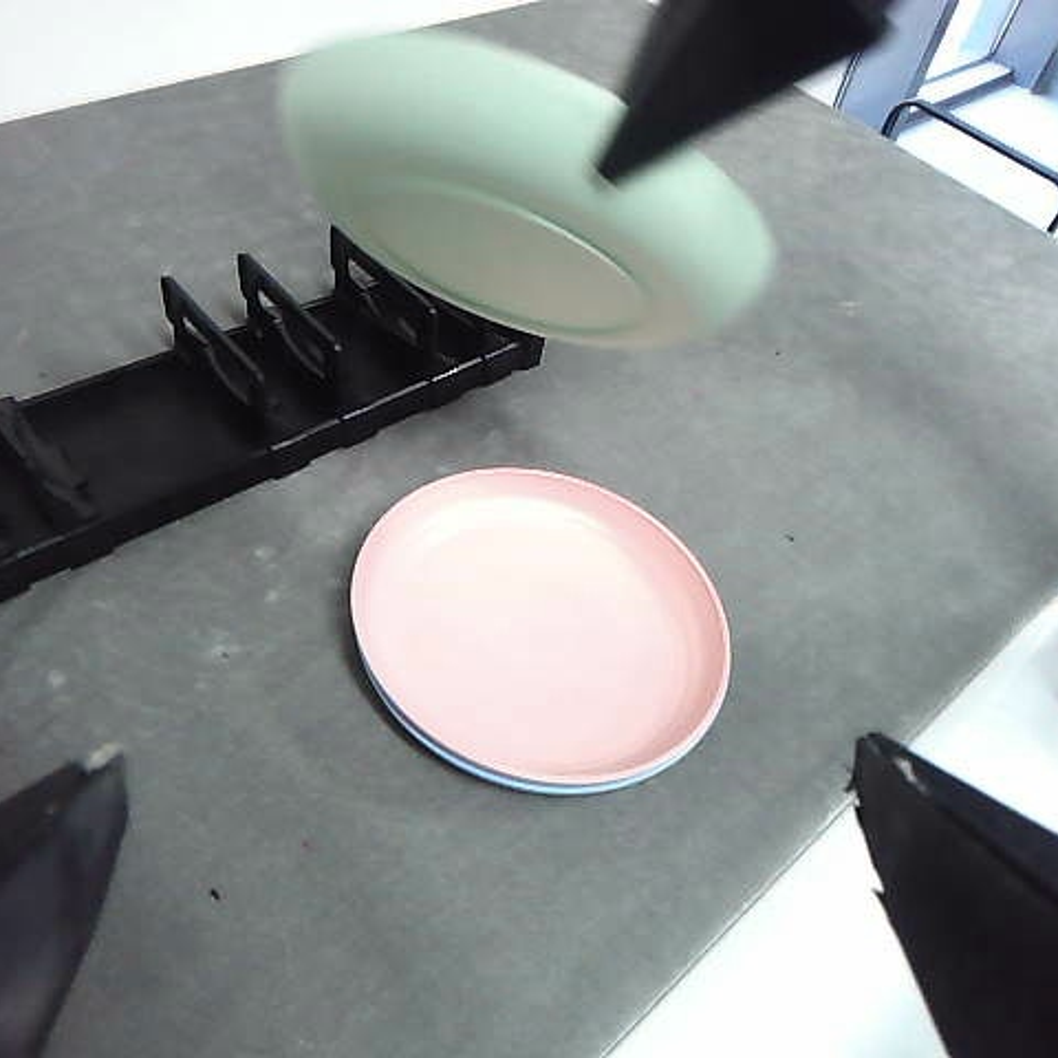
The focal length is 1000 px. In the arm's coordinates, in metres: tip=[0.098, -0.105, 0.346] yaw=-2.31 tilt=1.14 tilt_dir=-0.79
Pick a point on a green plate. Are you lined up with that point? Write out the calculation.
Green plate: pixel (519, 208)
Going straight down, the gripper lands: below the image
Offset right in the image ≈ 0.015 m
Offset up in the image ≈ 0.273 m
Image right, in the arm's axes = (cos(yaw), sin(yaw)) = (cos(-2.31), sin(-2.31)) = (-0.674, -0.739)
Image up, in the arm's axes = (-sin(yaw), cos(yaw)) = (0.739, -0.674)
Move = offset right × image right + offset up × image up = 0.015 × (-0.674, -0.739) + 0.273 × (0.739, -0.674) = (0.192, -0.195) m
Goal = tip + move = (0.098, -0.105) + (0.192, -0.195) = (0.290, -0.300) m
Length of the move = √(0.192² + (-0.195)²) = 0.274 m
Lined up (within 0.02 m)? 0.274 ≥ 0.02, so no
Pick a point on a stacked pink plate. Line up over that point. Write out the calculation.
Stacked pink plate: pixel (545, 627)
Going straight down, the gripper lands: below the image
Offset right in the image ≈ 0.060 m
Offset up in the image ≈ 0.278 m
Image right, in the arm's axes = (cos(yaw), sin(yaw)) = (cos(-2.31), sin(-2.31)) = (-0.674, -0.739)
Image up, in the arm's axes = (-sin(yaw), cos(yaw)) = (0.739, -0.674)
Move = offset right × image right + offset up × image up = 0.060 × (-0.674, -0.739) + 0.278 × (0.739, -0.674) = (0.165, -0.232) m
Goal = tip + move = (0.098, -0.105) + (0.165, -0.232) = (0.263, -0.337) m
Length of the move = √(0.165² + (-0.232)²) = 0.285 m
Lined up before the move (within 0.02 m)? 0.285 ≥ 0.02, so no
